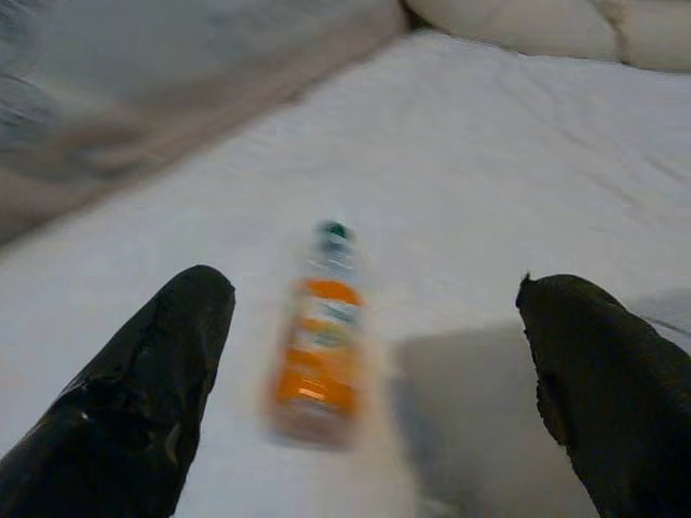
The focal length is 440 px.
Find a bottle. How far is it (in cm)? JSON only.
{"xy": [315, 389], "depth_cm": 24.4}
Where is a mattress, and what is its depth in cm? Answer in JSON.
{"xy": [478, 164], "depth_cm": 55.3}
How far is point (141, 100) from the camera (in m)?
0.48
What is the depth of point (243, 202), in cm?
45.3
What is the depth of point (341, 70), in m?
0.78
